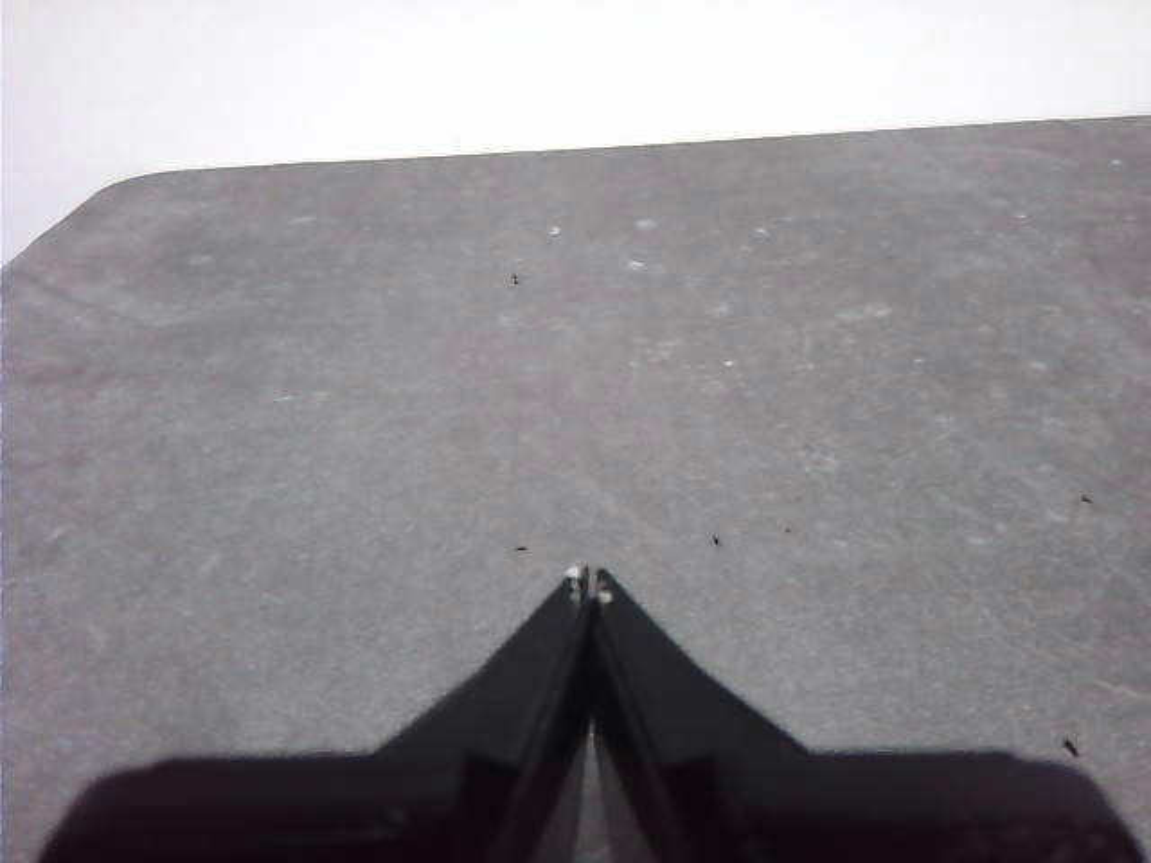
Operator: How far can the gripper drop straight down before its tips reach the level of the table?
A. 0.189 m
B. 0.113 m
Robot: B
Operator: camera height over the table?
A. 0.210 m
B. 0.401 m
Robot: A
